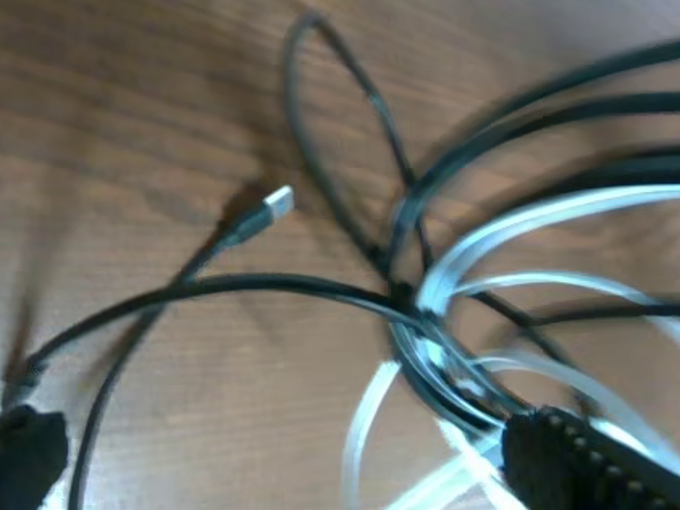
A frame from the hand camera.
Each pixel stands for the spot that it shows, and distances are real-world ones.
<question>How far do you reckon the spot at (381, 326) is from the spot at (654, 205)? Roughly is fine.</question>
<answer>~33 centimeters</answer>
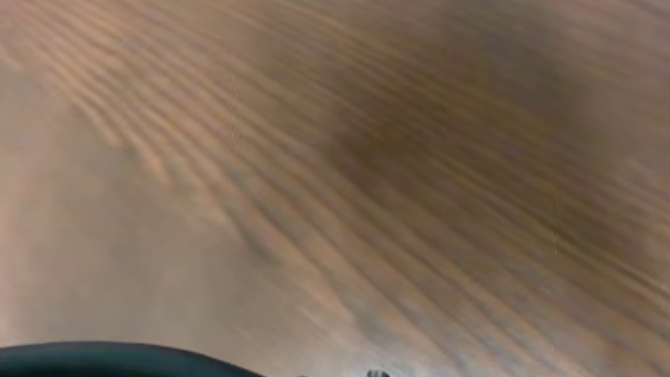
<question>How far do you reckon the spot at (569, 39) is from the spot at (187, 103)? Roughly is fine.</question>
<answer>~24 centimeters</answer>
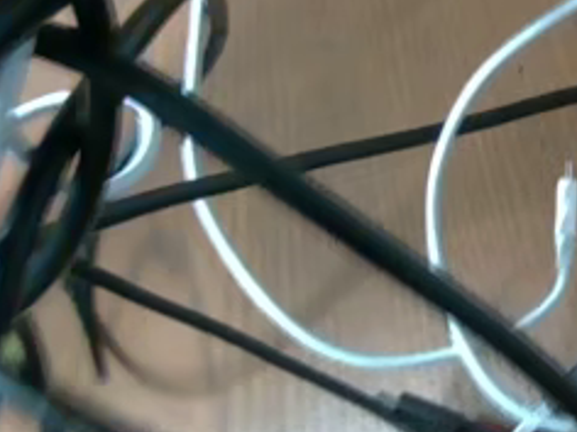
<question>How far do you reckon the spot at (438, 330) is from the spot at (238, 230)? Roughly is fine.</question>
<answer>~12 centimeters</answer>
